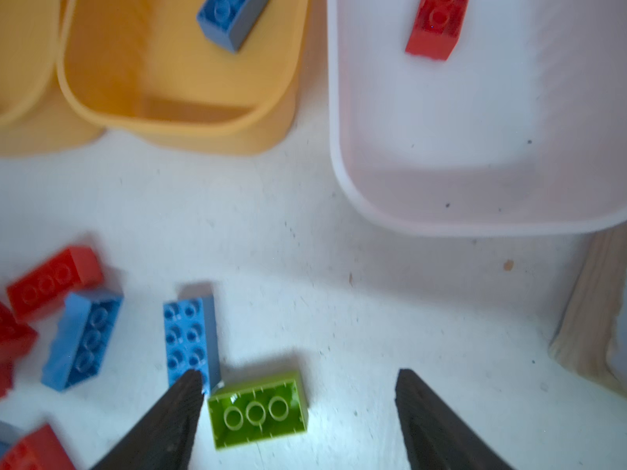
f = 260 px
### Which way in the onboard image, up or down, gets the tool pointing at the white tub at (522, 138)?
up

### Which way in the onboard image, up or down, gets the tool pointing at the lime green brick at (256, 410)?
down

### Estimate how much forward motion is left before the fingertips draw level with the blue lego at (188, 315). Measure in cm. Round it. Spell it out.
eight centimetres

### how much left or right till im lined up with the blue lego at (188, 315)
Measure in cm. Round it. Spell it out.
eight centimetres to the left

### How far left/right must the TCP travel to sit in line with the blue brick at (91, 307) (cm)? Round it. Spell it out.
fifteen centimetres to the left

